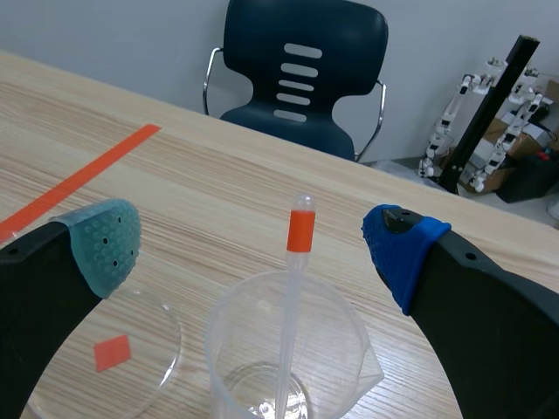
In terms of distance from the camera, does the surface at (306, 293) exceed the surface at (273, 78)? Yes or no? No.
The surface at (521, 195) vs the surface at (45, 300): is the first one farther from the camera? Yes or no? Yes.
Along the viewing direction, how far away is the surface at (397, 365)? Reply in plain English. The depth at the surface at (397, 365) is 25.4 cm.
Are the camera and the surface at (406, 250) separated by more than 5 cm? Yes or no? Yes.
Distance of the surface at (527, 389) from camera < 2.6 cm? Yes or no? No.
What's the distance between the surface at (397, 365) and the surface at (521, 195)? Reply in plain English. distance from the surface at (397, 365) to the surface at (521, 195) is roughly 191.8 cm
